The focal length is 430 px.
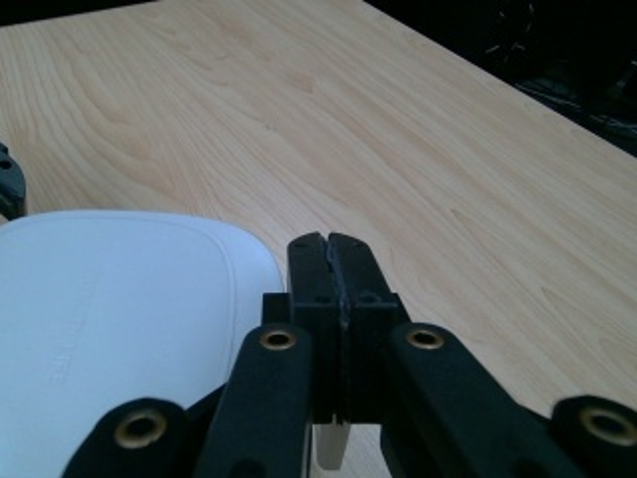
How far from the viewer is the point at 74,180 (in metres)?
0.29

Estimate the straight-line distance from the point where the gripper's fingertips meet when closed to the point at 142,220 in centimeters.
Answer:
5.4

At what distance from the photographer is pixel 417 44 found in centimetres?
48.0

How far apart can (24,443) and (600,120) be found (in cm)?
198.9

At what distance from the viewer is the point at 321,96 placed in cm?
39.1

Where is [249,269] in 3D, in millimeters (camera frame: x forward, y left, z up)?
(108, 17, -8)

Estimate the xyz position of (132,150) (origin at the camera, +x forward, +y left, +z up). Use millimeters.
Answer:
(317, 141, 67)

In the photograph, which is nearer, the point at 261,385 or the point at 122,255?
the point at 261,385

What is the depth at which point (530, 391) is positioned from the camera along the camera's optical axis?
22.6 centimetres

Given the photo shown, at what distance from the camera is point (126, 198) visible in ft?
0.93

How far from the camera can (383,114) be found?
38.1cm

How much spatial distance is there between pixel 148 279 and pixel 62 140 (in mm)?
269

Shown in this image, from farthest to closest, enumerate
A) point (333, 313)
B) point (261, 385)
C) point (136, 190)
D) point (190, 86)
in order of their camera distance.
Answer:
point (190, 86), point (136, 190), point (333, 313), point (261, 385)

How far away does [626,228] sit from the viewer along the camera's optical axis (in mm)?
315

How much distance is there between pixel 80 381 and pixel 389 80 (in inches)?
15.53

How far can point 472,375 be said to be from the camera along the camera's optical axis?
0.06 m

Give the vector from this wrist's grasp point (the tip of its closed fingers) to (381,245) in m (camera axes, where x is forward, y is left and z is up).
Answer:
(0.168, -0.039, 0.002)

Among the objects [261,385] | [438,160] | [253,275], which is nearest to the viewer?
[261,385]

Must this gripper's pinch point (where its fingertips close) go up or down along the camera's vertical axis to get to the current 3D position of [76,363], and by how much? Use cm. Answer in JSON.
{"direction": "down", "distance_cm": 2.3}

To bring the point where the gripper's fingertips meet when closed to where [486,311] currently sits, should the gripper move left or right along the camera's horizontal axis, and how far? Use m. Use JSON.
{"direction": "right", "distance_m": 0.095}

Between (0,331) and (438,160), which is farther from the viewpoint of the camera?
(438,160)

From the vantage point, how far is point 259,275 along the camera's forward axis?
0.10 meters

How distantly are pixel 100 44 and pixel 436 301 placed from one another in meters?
0.40

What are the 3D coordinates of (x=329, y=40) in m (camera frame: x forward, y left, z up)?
(0.466, -0.011, 0.213)

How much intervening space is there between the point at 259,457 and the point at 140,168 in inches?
11.58

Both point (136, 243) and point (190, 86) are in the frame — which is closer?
point (136, 243)

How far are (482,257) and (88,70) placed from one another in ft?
1.22
